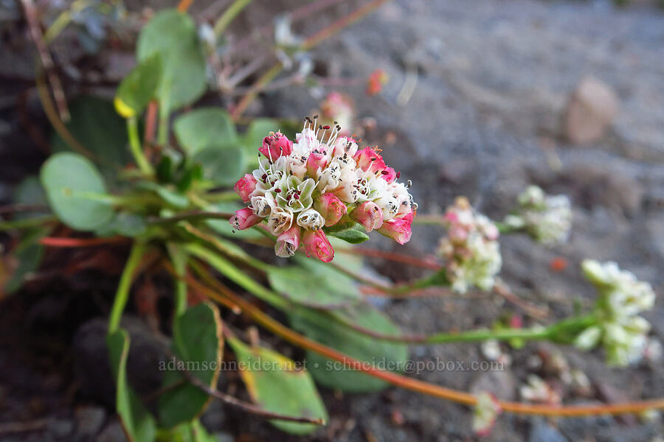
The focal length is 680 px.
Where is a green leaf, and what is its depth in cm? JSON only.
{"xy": [196, 362], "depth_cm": 10.9}
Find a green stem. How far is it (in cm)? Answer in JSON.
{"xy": [489, 334], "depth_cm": 13.0}
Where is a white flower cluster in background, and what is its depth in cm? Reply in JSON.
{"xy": [617, 313], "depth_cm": 12.8}
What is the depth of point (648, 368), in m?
0.16
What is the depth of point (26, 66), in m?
0.17
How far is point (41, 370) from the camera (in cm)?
13.5
